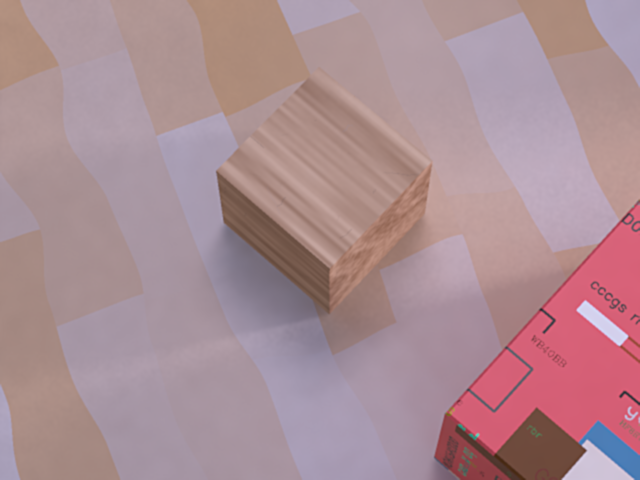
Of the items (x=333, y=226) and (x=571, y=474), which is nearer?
(x=571, y=474)

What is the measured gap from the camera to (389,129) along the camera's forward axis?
53.7cm

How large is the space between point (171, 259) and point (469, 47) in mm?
115

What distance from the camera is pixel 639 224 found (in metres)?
0.52

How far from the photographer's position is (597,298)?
0.51 meters

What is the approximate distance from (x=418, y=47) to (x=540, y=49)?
0.124 feet

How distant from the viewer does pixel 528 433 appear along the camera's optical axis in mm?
497

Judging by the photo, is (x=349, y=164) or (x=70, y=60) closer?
(x=349, y=164)

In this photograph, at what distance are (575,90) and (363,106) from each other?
8.3 cm

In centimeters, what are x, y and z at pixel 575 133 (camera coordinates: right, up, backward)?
(7.8, 3.3, -58.3)

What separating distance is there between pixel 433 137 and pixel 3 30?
13.8cm

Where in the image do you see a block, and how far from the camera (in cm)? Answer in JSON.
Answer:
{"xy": [324, 189], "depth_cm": 53.1}

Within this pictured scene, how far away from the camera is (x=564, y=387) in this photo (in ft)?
1.65

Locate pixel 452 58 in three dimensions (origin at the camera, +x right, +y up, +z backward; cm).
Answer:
(4.1, 5.6, -59.2)

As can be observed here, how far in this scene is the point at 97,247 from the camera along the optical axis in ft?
1.88

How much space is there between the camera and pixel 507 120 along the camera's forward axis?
0.58 m

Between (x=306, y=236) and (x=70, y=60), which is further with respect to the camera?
(x=70, y=60)

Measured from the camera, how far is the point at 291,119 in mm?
538
